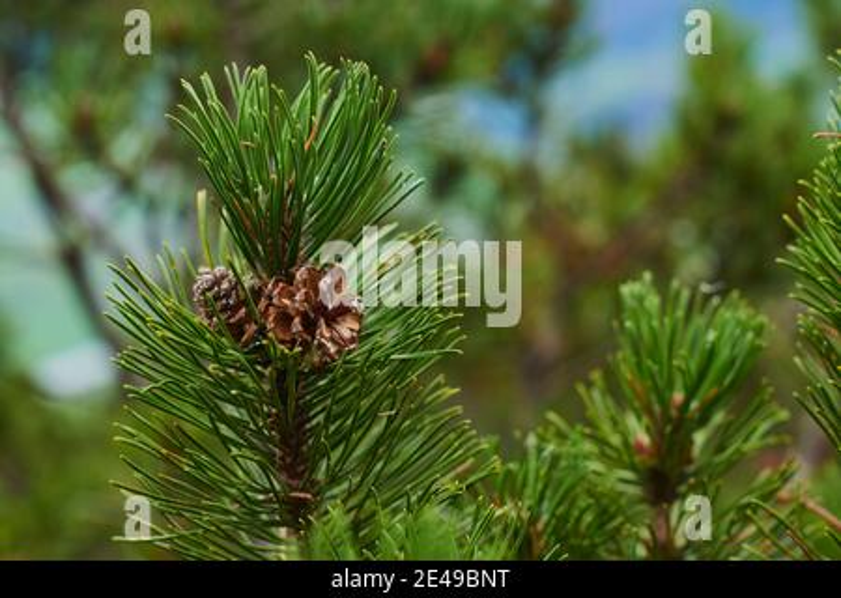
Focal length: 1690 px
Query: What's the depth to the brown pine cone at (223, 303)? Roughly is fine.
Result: Depth: 64 cm.
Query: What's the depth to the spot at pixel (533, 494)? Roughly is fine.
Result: Depth: 72 cm.
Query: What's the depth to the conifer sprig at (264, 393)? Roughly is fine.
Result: Depth: 64 cm.
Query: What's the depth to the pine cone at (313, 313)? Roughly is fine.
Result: Depth: 63 cm.
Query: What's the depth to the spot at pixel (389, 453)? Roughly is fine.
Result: Depth: 66 cm.
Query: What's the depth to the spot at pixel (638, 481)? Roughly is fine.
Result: Depth: 76 cm.
